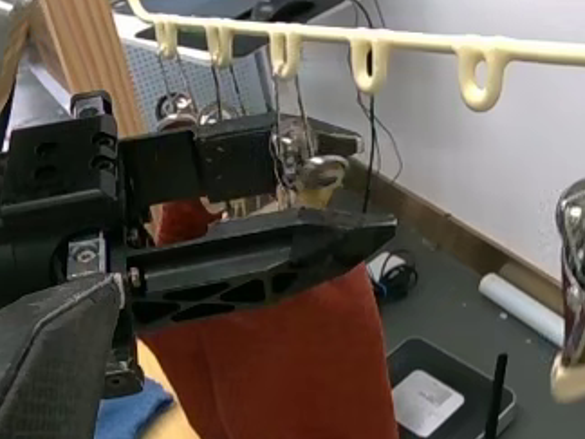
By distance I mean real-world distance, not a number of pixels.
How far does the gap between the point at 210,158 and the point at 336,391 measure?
0.136 metres

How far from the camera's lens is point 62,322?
0.274 ft

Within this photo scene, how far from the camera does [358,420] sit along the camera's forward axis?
320mm

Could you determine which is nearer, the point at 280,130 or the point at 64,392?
the point at 64,392

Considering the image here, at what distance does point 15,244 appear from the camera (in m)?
0.180

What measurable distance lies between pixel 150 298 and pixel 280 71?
10.0cm

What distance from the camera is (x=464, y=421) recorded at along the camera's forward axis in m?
1.069

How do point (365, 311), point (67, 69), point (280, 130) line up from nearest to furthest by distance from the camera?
point (280, 130) < point (365, 311) < point (67, 69)

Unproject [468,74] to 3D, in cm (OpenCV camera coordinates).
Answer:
(4.7, -3.9, 18.9)

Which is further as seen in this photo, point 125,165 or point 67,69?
point 67,69

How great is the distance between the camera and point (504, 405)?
1105mm

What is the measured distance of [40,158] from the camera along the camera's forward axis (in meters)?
0.188

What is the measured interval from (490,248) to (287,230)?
1.239m

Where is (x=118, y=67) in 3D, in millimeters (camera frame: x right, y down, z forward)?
(-135, -118, 553)

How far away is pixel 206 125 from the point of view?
226 millimetres

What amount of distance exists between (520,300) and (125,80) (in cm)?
93.9

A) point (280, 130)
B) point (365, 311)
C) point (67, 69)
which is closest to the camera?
point (280, 130)

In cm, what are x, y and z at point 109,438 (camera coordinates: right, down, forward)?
(-10.8, 12.9, 42.0)

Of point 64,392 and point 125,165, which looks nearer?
point 64,392

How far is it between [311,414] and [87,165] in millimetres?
176

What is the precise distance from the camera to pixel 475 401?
1.095 m

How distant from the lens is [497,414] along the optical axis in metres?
1.001

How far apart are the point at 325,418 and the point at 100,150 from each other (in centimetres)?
17.9
